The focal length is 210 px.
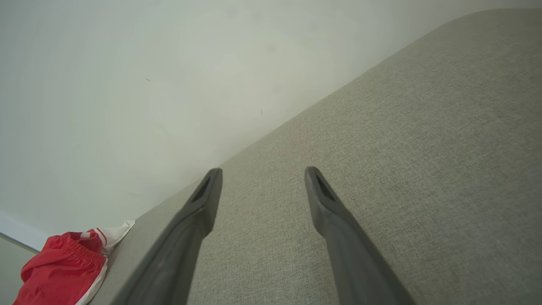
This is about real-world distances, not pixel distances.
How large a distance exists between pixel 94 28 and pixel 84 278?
1.778 feet

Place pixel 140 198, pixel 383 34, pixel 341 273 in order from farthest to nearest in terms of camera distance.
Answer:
pixel 140 198 > pixel 383 34 > pixel 341 273

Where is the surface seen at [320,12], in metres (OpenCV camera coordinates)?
(0.102, -0.325, 0.426)

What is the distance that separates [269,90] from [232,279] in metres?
0.439

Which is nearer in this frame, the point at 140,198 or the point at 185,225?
the point at 185,225

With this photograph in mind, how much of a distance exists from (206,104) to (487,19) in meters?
0.548

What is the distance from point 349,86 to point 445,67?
0.134 m

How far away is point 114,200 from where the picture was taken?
0.766 meters

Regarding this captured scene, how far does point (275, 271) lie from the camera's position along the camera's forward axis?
7.68 inches

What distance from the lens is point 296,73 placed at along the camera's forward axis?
498mm

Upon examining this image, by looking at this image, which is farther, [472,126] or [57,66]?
[57,66]

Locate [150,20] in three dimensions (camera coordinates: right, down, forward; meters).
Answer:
(-0.265, -0.326, 0.444)

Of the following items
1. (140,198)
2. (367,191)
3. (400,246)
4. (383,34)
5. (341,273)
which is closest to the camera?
(341,273)

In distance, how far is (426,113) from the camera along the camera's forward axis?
20.9 centimetres

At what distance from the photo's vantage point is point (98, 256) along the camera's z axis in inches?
16.35

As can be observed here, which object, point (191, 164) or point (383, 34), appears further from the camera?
point (191, 164)

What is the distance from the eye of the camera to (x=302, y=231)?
0.204 m

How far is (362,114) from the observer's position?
0.887ft

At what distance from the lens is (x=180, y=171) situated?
67.7 centimetres

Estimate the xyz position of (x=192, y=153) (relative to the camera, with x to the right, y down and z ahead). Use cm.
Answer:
(-24.2, -4.6, 63.7)

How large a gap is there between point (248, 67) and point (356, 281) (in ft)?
1.701

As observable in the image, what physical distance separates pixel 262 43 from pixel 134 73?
327 mm

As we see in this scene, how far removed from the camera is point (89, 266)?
0.400 meters
